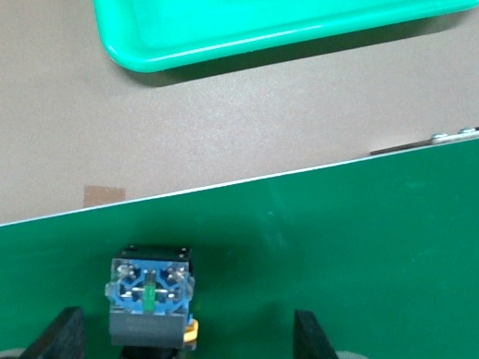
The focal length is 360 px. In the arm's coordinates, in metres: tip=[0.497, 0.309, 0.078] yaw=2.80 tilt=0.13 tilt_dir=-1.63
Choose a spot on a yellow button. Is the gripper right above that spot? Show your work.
Yellow button: pixel (150, 312)
Spot straight below the gripper: (191, 318)
Offset right in the picture ~ -0.016 m
Offset up in the picture ~ 0.008 m
Picture right, in the arm's axes = (cos(yaw), sin(yaw)) = (cos(2.80), sin(2.80)) = (-0.942, 0.335)
Picture up, in the arm's axes = (-sin(yaw), cos(yaw)) = (-0.335, -0.942)
Move = offset right * picture right + offset up * picture up = -0.016 * (-0.942, 0.335) + 0.008 * (-0.335, -0.942) = (0.012, -0.013) m
New position = tip + move = (0.497, 0.309) + (0.012, -0.013) = (0.509, 0.296) m
Length of the move = sqrt(0.012**2 + (-0.013)**2) = 0.018 m
Lined up (within 0.02 m)? 0.018 < 0.02, so yes
